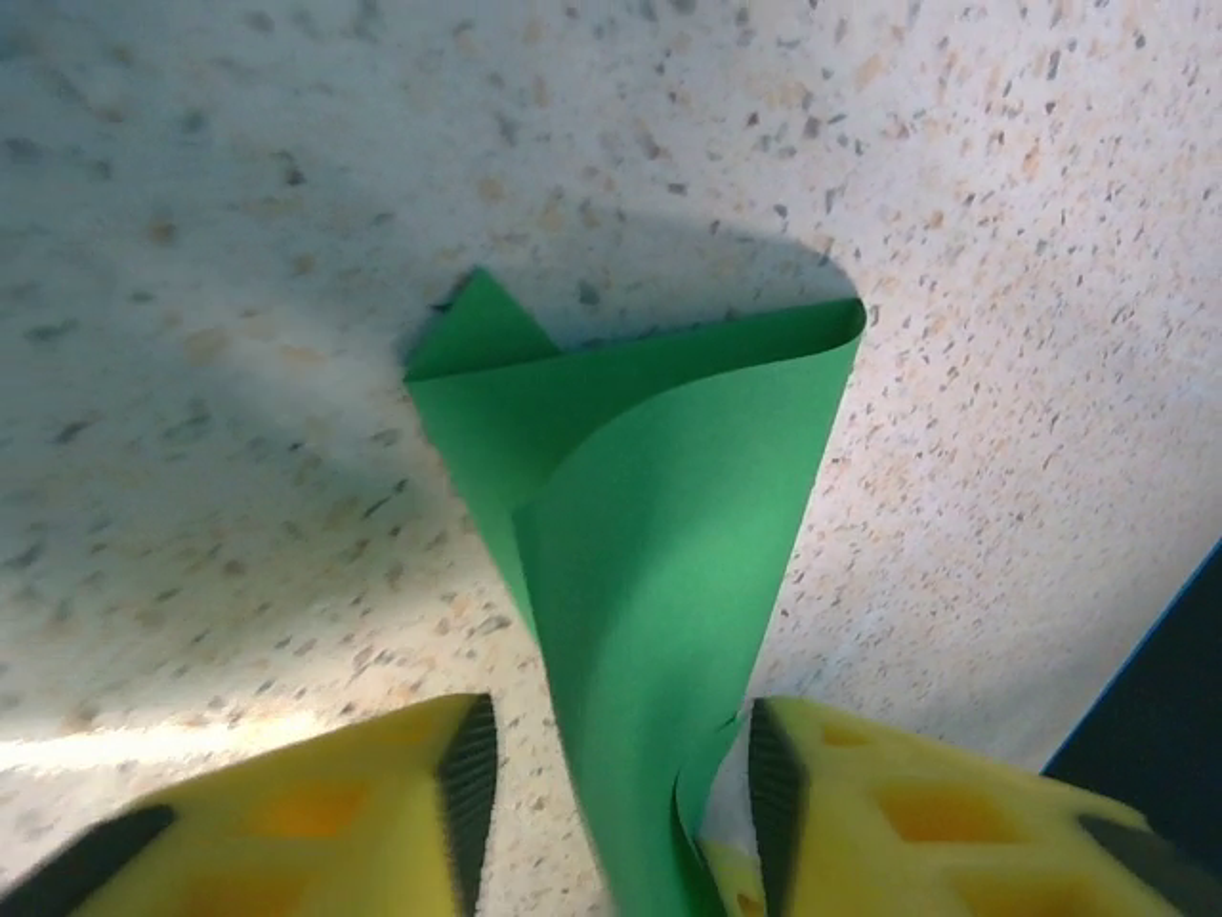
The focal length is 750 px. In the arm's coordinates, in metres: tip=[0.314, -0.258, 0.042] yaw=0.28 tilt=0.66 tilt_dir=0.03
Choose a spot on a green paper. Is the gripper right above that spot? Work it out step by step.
Green paper: at (634, 478)
Going straight down, the gripper lands at: (549, 645)
Error right in the picture ≈ 0.020 m
Error up in the picture ≈ 0.017 m
Picture right, in the arm's axes = (cos(yaw), sin(yaw)) = (cos(0.28), sin(0.28)) = (0.961, 0.276)
Picture up, in the arm's axes = (-sin(yaw), cos(yaw)) = (-0.276, 0.961)
Move = error right * picture right + error up * picture up = 0.020 * (0.961, 0.276) + 0.017 * (-0.276, 0.961) = (0.015, 0.022) m
Goal = tip + move = (0.314, -0.258) + (0.015, 0.022) = (0.329, -0.236) m
Distance to move = sqrt(0.015^2 + 0.022^2) = 0.027 m
Lined up (within 0.02 m)? 0.027 >= 0.02, so no
